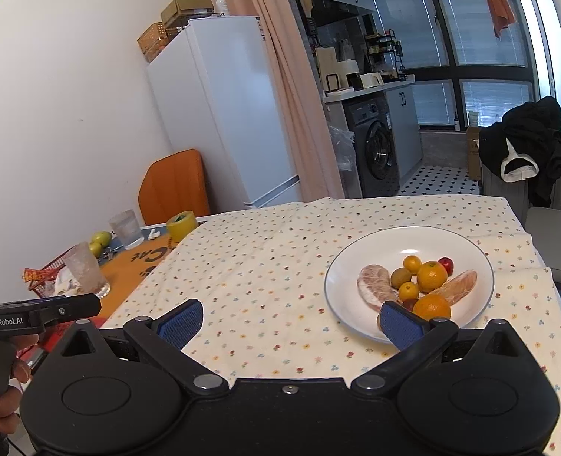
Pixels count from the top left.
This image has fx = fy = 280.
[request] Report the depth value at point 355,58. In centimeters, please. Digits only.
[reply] 233.4
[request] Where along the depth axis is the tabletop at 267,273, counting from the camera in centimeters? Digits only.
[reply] 44.8
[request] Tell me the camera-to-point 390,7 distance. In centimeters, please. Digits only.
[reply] 198.9
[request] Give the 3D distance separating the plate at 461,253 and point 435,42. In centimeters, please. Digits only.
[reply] 268.5
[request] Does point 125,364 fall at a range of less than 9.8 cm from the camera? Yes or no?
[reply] yes
